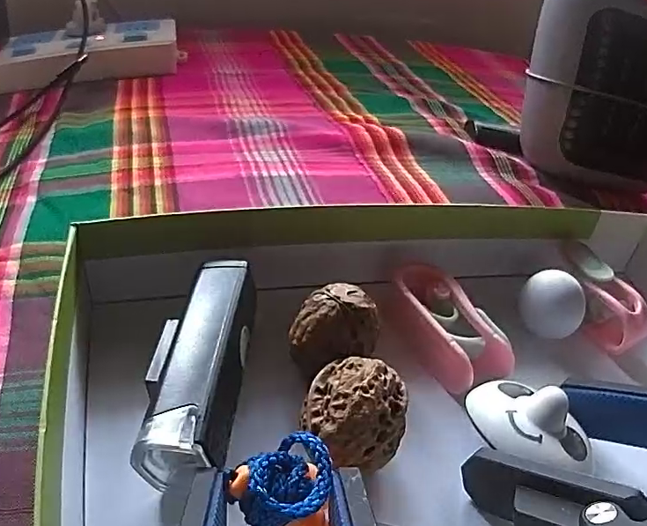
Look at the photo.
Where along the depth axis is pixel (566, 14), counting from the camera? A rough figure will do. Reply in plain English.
25 cm, roughly.
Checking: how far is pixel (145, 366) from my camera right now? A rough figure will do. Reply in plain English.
Roughly 16 cm.
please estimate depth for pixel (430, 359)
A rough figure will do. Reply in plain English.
Its depth is about 17 cm.
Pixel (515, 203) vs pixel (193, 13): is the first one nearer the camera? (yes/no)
Yes
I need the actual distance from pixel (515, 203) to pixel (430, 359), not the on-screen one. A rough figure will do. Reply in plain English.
~14 cm
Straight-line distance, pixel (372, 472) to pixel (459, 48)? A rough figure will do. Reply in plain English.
Estimated: 51 cm.
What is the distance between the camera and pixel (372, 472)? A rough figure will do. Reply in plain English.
14 cm from the camera.
